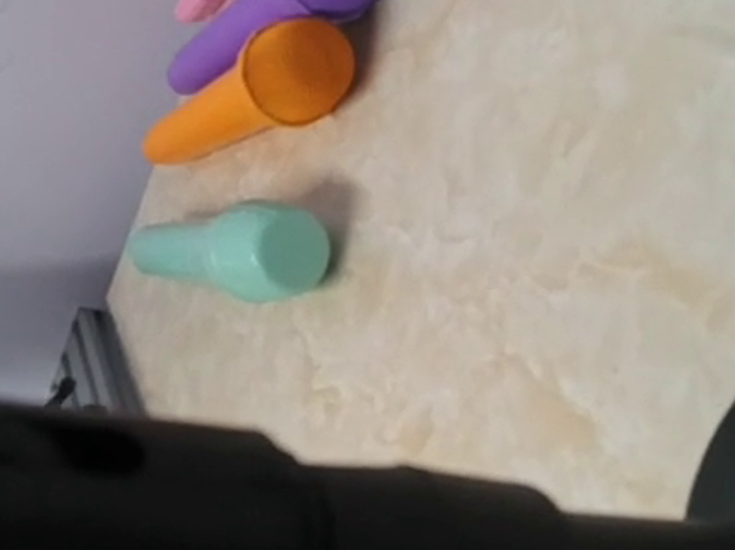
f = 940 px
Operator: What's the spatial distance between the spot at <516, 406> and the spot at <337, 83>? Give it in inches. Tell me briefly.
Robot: From the spot at <516, 406> to the spot at <337, 83> it is 7.0in.
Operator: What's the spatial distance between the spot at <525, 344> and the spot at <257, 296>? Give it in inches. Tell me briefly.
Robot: From the spot at <525, 344> to the spot at <257, 296> it is 5.7in.
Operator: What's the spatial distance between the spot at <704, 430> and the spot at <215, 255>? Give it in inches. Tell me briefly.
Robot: From the spot at <704, 430> to the spot at <215, 255> it is 9.4in.
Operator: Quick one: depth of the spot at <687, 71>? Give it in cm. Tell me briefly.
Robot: Seen from the camera, the spot at <687, 71> lies at a depth of 25.6cm.
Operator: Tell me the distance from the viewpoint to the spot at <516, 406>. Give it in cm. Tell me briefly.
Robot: In camera coordinates, the spot at <516, 406> has a depth of 28.8cm.
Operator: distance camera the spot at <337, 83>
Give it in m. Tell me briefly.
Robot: Seen from the camera, the spot at <337, 83> lies at a depth of 0.403m.
